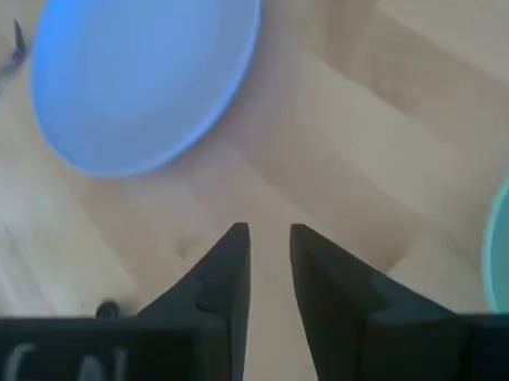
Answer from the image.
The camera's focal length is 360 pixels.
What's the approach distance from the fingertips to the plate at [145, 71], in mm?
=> 258 mm
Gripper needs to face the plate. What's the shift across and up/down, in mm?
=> 104 mm to the left / 33 mm up
